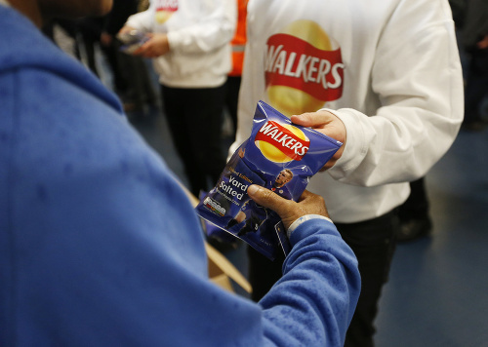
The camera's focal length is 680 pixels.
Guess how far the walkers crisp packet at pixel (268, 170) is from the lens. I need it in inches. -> Roughly 36.6in.
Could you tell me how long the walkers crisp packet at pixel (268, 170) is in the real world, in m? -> Around 0.175m long.
